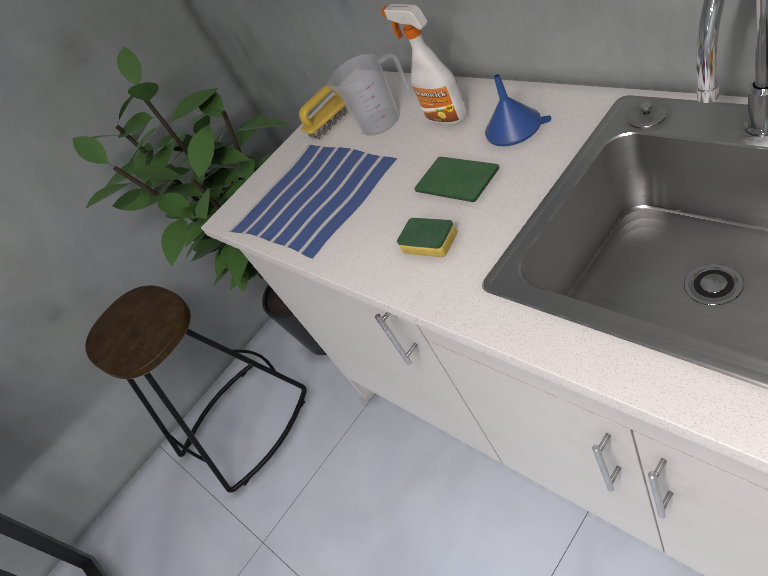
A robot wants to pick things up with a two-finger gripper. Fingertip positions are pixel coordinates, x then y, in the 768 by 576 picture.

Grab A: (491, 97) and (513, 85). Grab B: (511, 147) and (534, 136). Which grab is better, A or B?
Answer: A

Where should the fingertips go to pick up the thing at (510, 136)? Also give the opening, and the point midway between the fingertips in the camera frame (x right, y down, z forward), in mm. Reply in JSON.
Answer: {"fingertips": [[490, 98], [514, 86]], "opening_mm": 49, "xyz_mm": [229, -378, 1217]}

